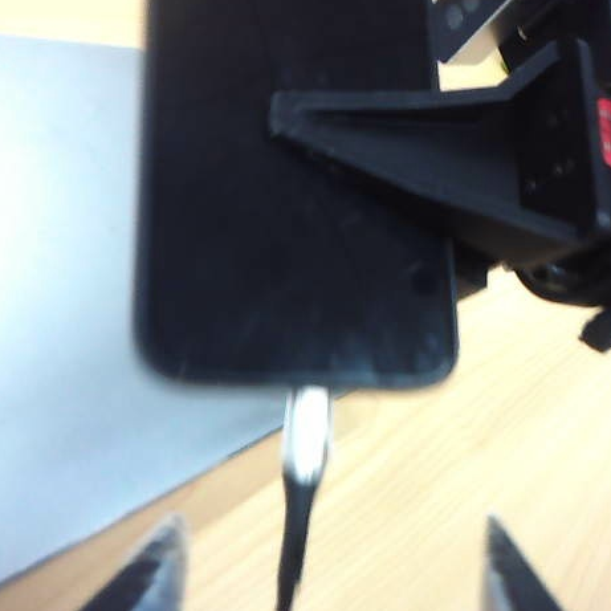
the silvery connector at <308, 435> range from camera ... 13 cm
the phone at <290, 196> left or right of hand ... Left
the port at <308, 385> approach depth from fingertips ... 4 cm
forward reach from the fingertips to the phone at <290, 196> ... 7 cm
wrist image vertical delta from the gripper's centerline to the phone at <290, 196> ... 3 cm up
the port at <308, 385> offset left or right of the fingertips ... 1 cm left
